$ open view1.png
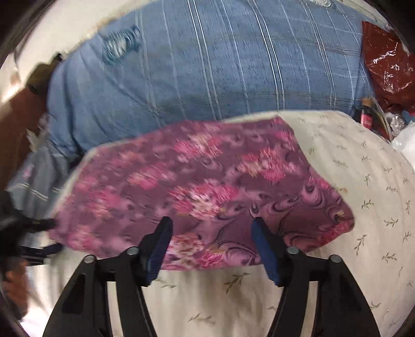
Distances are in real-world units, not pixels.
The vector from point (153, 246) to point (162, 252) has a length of 0.012 m.
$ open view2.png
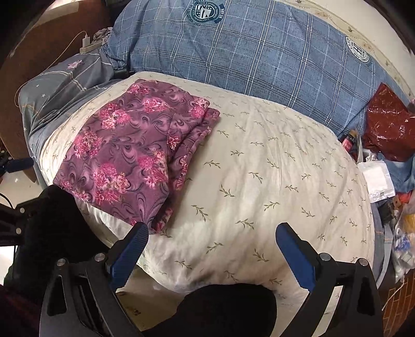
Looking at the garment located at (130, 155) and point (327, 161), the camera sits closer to the garment located at (130, 155).
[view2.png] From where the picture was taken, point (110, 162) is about 0.178 m away.
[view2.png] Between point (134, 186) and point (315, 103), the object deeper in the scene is point (315, 103).
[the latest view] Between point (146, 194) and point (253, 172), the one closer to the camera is point (146, 194).
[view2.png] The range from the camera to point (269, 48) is 0.370 m.
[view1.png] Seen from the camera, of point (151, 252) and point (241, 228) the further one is point (241, 228).
